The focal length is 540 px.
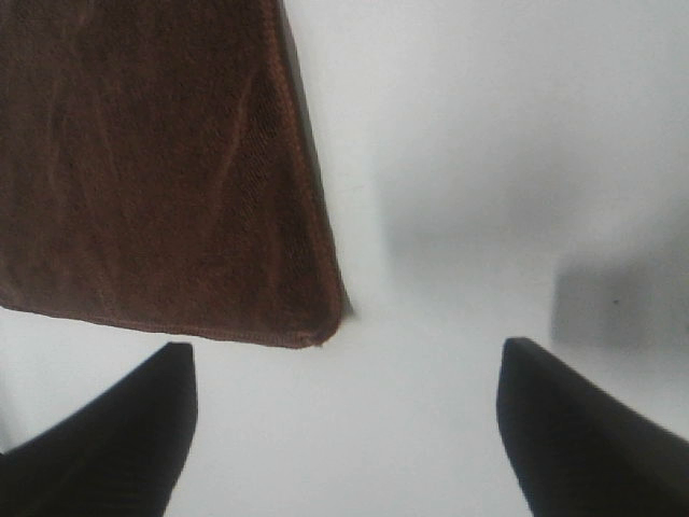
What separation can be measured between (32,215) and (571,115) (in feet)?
0.79

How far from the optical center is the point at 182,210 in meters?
0.19

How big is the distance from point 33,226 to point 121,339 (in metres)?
0.07

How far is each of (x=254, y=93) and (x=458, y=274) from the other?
7.5 centimetres

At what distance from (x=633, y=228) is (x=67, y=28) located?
19.3 cm

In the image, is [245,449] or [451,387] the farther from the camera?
[245,449]

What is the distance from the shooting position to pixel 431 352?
0.14m

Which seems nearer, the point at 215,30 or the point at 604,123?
the point at 604,123

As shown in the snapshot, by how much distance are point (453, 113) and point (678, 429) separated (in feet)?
0.26

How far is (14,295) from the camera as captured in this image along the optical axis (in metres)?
0.30

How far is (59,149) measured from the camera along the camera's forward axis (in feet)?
0.73

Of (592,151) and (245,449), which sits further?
(245,449)

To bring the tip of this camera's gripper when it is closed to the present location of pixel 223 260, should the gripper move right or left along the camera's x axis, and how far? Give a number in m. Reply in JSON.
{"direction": "left", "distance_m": 0.041}

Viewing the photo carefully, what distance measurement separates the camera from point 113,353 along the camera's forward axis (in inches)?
9.87

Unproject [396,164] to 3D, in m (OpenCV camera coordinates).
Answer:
(0.013, -0.019, 0.132)

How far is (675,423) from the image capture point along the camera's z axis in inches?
4.36

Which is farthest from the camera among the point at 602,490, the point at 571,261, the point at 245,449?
the point at 245,449

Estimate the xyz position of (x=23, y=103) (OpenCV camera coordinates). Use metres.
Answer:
(-0.135, -0.057, 0.228)

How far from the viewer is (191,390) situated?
0.12 m

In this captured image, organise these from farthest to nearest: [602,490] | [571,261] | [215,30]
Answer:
[215,30] > [571,261] > [602,490]

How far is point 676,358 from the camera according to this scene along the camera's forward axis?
107 mm

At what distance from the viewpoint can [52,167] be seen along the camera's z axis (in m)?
0.23

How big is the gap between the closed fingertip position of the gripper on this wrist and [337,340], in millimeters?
41

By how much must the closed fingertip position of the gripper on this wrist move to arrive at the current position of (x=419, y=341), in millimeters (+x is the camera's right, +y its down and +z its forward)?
(20, -4, 23)

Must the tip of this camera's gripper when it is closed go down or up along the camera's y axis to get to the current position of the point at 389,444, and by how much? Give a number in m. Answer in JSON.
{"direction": "down", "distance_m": 0.030}

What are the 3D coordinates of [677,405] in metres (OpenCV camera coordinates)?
(0.067, 0.033, 0.109)
